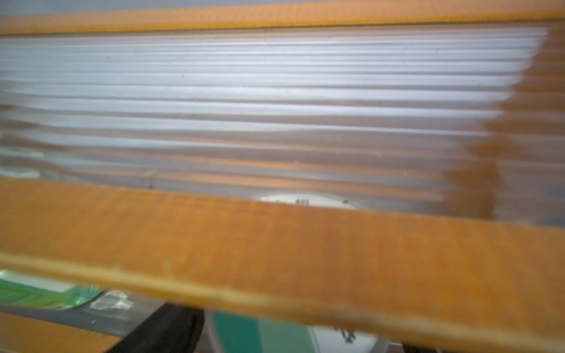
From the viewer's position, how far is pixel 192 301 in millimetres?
53

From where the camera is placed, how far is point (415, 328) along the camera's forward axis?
4.8 centimetres

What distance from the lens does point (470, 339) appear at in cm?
4.9

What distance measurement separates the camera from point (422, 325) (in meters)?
0.05

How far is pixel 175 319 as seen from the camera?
84 millimetres

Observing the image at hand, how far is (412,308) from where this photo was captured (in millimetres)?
47
